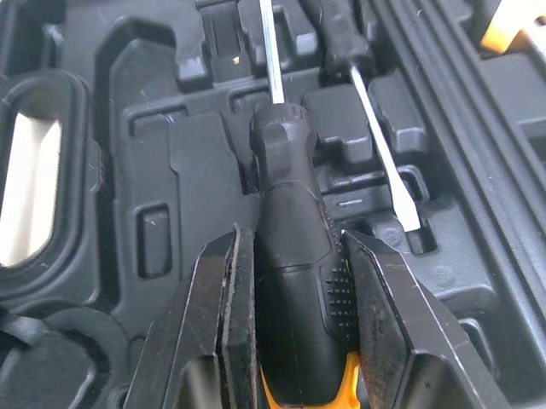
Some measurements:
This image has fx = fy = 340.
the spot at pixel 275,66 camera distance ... 117 millimetres.
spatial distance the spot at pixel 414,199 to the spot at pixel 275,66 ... 72 millimetres.
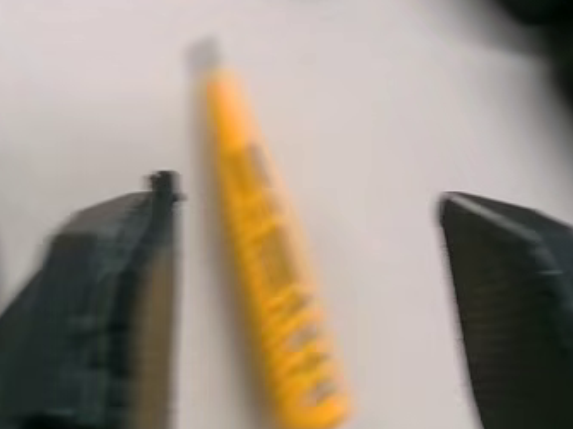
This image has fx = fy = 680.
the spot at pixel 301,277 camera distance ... 166 millimetres.
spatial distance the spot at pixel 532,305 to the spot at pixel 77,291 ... 46 millimetres.
